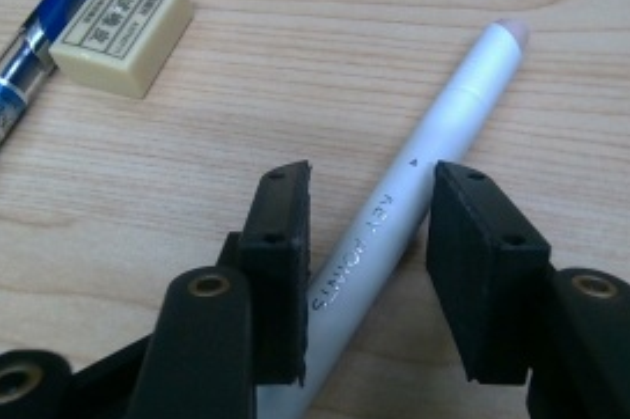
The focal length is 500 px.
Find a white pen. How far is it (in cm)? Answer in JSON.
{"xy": [411, 221], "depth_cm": 10.7}
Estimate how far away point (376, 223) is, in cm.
10.5
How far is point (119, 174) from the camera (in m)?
0.120
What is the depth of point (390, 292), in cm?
10.6
